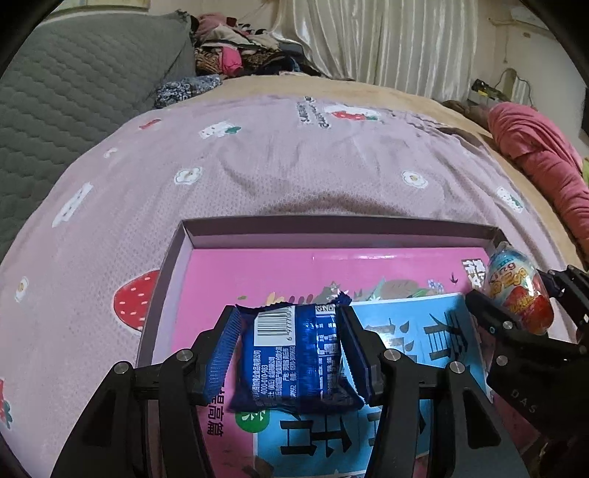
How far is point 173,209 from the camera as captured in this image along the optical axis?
0.20 m

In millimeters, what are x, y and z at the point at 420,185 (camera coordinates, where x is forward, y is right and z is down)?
(234, 156, -80)

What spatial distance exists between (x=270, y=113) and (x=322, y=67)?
1.96 m

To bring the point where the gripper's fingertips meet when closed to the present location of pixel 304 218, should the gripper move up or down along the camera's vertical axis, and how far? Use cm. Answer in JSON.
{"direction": "up", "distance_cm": 5.9}

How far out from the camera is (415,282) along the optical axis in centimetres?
15.8

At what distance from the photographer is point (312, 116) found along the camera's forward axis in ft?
1.24

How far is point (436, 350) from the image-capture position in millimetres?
123

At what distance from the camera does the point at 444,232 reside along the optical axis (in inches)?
6.74

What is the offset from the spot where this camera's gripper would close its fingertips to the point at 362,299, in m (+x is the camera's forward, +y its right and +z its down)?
(0.019, 0.049, -0.002)

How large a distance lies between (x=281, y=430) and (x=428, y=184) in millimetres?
289

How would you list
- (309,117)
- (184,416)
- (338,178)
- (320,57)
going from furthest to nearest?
(320,57), (309,117), (338,178), (184,416)

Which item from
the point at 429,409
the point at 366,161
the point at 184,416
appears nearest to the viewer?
the point at 184,416

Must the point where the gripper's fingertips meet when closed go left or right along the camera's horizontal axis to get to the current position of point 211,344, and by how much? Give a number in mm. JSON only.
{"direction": "left", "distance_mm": 31}

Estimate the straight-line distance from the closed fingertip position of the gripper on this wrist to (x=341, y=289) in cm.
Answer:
4.4

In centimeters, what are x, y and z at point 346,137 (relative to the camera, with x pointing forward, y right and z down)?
(31.0, 8.6, -17.5)

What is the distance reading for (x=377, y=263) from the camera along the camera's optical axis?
0.17 metres

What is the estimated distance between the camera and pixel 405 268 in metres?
0.17

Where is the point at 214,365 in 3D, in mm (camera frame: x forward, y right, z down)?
(75, -29, 43)

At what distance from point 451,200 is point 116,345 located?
1.175ft

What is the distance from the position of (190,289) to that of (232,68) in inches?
56.79

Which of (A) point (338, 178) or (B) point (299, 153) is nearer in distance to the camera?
(A) point (338, 178)

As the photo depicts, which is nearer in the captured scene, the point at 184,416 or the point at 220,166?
the point at 184,416

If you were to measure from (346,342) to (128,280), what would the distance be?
17.1 cm

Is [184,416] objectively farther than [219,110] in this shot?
No

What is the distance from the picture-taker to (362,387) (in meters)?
0.07

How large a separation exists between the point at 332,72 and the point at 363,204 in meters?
2.25

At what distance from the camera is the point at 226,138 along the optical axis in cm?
30.1
